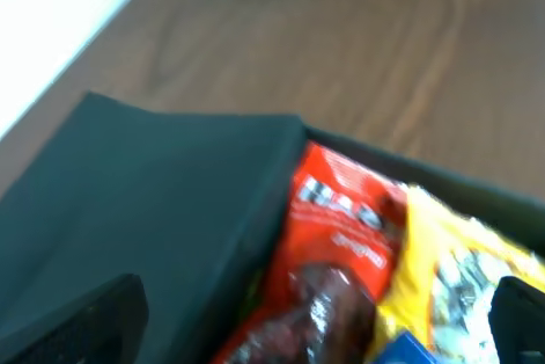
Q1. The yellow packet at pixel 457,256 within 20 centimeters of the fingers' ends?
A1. Yes.

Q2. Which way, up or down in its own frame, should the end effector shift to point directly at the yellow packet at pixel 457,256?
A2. Down.

